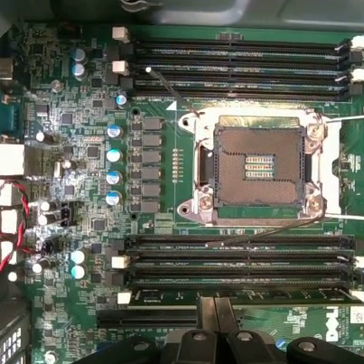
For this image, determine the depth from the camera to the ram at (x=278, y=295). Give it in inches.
Maybe 8 in.

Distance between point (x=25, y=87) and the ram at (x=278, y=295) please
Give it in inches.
approx 8 in

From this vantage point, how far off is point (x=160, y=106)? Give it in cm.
23 cm, roughly.

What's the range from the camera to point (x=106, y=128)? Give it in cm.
The depth is 23 cm.

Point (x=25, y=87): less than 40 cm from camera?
yes

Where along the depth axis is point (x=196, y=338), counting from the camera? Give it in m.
I'd say 0.11 m.

